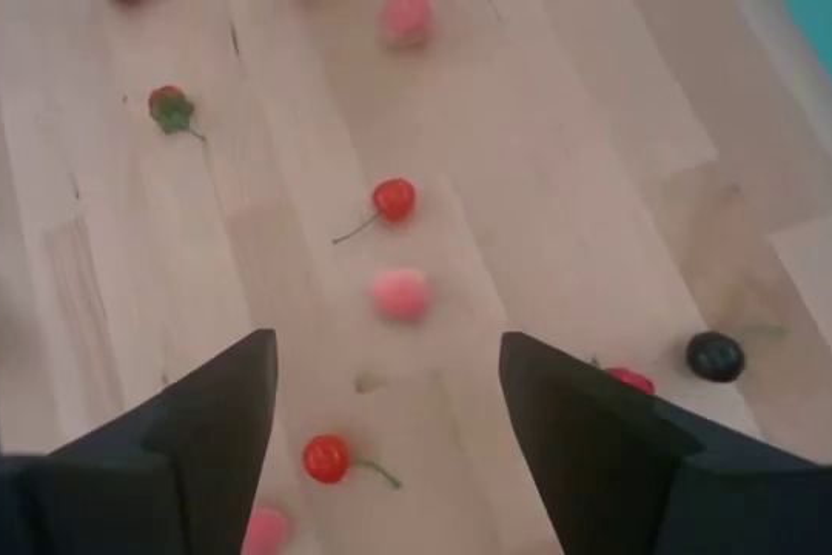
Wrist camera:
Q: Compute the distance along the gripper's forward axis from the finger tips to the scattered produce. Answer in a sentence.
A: I'd say 15.9 cm.
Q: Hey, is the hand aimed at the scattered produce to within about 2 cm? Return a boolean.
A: False
